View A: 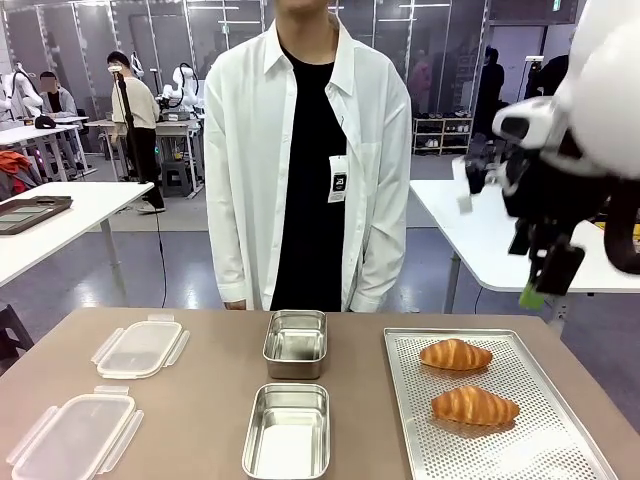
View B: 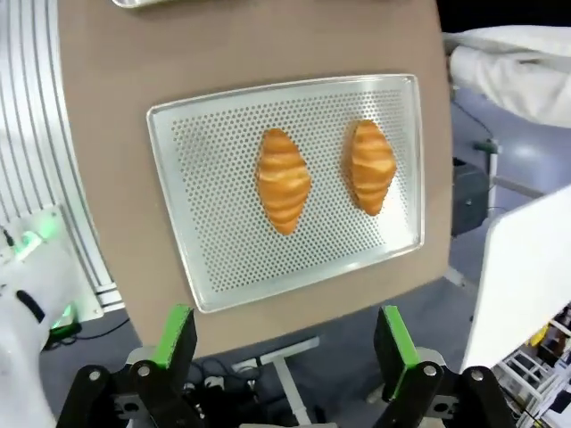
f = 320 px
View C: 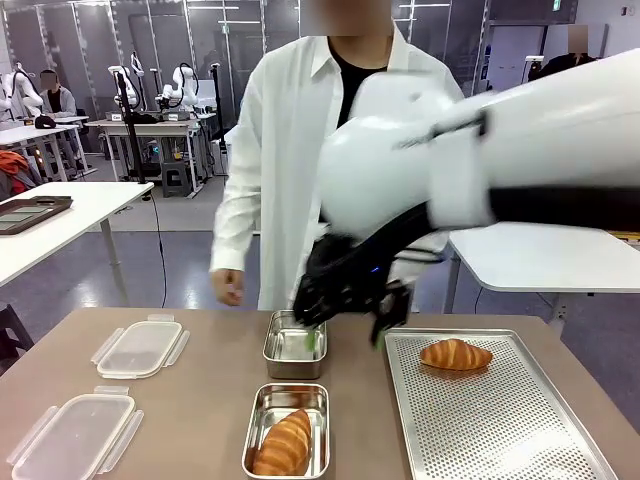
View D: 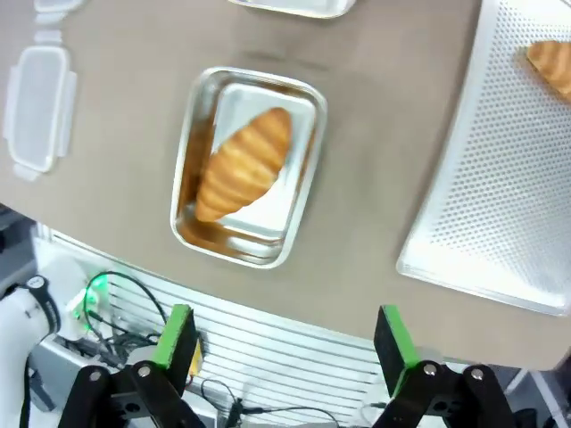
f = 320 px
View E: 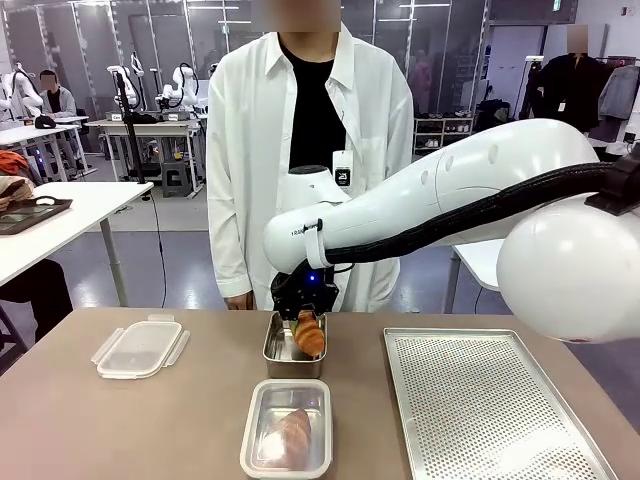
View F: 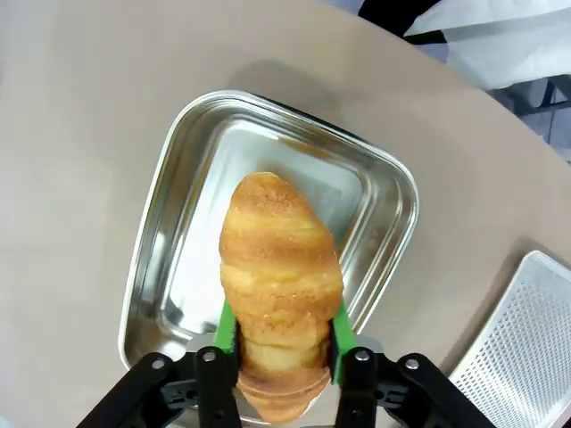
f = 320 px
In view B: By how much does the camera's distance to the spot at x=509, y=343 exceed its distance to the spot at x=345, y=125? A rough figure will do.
Behind the spot at x=345, y=125, at a greater camera distance, sits the spot at x=509, y=343, by 40 centimetres.
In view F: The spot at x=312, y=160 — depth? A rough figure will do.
The camera sees the spot at x=312, y=160 at a depth of 19 centimetres.
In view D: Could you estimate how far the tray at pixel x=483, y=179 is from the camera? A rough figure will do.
The range from the camera to the tray at pixel x=483, y=179 is 32 centimetres.
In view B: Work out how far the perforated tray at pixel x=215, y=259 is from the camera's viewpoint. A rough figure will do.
From where the picture was taken, the perforated tray at pixel x=215, y=259 is about 46 centimetres away.
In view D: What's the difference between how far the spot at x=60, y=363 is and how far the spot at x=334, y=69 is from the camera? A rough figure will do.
The range offset of the spot at x=60, y=363 beyond the spot at x=334, y=69 is 36 centimetres.
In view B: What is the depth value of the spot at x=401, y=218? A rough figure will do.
The scene depth at the spot at x=401, y=218 is 54 centimetres.
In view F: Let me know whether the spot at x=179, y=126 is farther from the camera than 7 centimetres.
Yes.
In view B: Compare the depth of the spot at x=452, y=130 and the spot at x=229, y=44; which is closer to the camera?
The spot at x=452, y=130 and the spot at x=229, y=44 differ in depth, and the closer of them is the spot at x=229, y=44.
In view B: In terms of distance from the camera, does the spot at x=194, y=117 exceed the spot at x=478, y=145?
No.
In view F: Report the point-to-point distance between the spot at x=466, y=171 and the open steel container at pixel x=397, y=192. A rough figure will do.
As the crow flies, the spot at x=466, y=171 to the open steel container at pixel x=397, y=192 is 7 centimetres.
